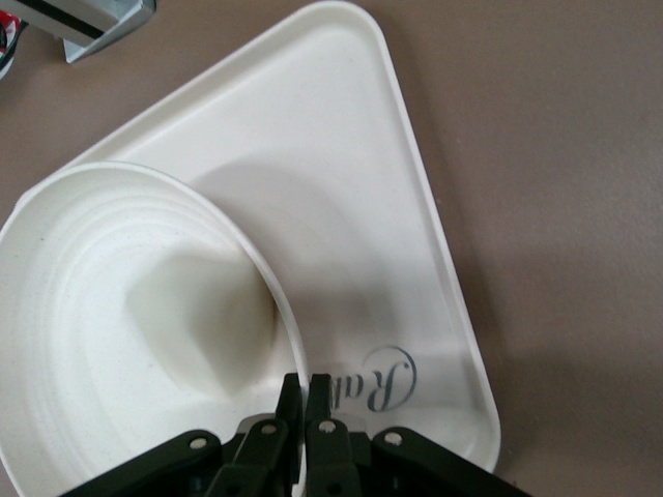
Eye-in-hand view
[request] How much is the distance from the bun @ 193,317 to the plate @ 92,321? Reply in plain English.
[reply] The bun @ 193,317 and the plate @ 92,321 are 6.4 centimeters apart.
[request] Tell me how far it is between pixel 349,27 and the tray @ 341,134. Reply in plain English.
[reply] The estimated distance from the tray @ 341,134 to pixel 349,27 is 5.0 centimeters.
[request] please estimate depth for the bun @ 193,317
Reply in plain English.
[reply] The distance from the camera to the bun @ 193,317 is 18.3 centimeters.
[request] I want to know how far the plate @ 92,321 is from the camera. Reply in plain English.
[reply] Seen from the camera, the plate @ 92,321 lies at a depth of 20.5 centimeters.
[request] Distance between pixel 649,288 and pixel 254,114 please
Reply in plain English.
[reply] The segment joining pixel 649,288 and pixel 254,114 has a length of 18.9 centimeters.
